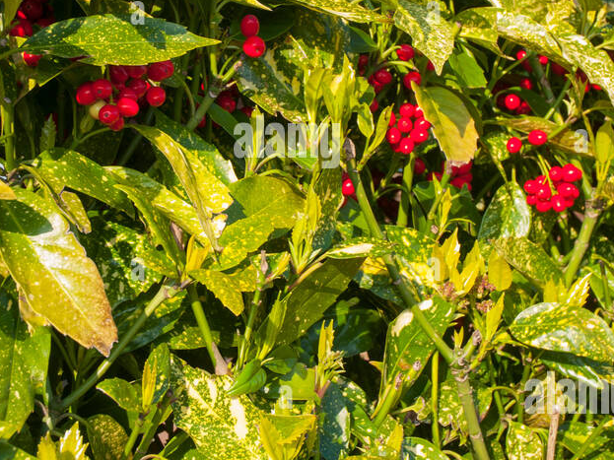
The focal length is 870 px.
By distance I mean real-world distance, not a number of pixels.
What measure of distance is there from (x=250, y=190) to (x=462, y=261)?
0.66 m

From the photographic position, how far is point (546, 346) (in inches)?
62.2

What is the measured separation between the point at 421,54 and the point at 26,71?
746 mm

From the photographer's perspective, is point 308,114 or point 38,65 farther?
point 308,114

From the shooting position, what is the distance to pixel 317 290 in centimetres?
138

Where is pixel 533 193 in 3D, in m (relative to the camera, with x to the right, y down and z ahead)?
(0.45, -0.07, 1.76)

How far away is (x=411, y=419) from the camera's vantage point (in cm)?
168

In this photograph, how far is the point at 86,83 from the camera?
49.2 inches

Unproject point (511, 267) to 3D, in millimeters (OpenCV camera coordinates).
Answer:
(388, 70, 1680)

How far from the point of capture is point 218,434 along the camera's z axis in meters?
1.28

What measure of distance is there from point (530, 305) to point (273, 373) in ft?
1.89

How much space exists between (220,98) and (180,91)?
0.08 m

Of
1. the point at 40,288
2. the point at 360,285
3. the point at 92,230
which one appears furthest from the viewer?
the point at 360,285

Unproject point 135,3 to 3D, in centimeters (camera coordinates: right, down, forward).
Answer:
(-25, -34, 128)

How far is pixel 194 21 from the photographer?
1397 millimetres

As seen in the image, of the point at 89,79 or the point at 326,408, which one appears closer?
the point at 89,79

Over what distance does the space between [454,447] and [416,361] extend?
0.32 meters

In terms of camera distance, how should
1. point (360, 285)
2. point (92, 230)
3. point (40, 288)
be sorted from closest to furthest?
1. point (40, 288)
2. point (92, 230)
3. point (360, 285)

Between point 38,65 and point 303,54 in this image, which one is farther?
point 303,54

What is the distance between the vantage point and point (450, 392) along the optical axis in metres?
1.65

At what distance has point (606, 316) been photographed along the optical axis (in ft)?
5.95

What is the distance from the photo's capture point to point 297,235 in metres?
1.32

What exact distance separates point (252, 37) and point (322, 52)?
143 millimetres
